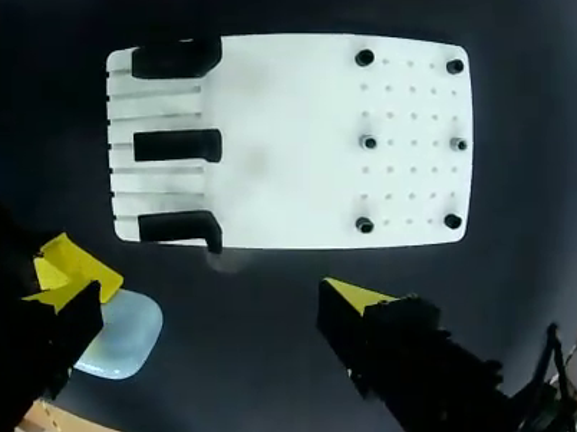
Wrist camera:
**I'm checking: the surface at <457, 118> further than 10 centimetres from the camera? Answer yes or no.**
Yes.

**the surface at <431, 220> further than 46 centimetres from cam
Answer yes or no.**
No.

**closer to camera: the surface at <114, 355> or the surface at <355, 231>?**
The surface at <114, 355>.

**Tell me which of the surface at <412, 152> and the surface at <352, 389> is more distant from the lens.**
The surface at <352, 389>.

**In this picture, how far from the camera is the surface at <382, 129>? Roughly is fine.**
21 centimetres.

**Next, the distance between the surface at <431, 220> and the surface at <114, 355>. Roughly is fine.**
23 centimetres.

